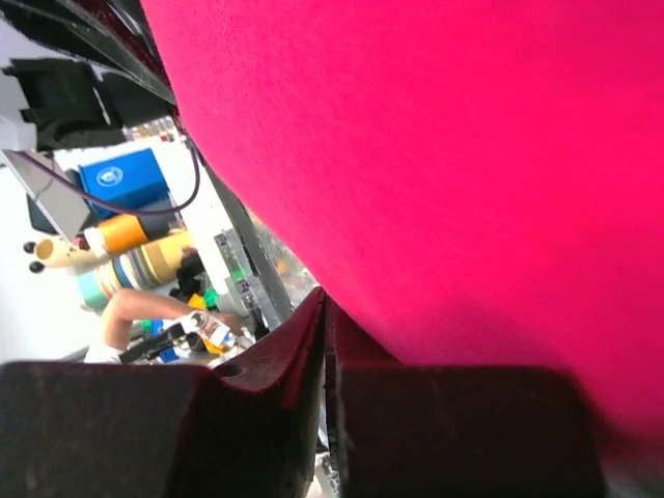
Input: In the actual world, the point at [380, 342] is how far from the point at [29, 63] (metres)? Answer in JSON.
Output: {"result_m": 0.47}
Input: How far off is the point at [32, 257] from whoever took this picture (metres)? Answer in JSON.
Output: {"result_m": 2.39}
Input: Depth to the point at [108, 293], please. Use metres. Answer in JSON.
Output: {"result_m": 2.41}
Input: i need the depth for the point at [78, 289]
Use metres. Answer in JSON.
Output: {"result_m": 2.38}
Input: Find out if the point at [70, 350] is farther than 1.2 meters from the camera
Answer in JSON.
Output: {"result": true}
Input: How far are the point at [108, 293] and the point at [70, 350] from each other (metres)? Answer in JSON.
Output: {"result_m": 0.36}
